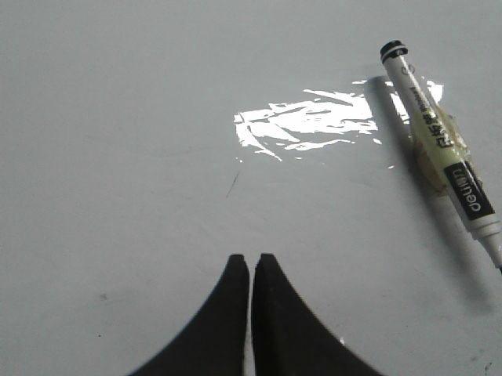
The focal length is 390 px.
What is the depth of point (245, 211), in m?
0.208
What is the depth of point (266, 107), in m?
0.232
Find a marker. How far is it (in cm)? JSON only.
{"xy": [436, 136], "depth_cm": 20.2}
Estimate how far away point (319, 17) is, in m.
0.258
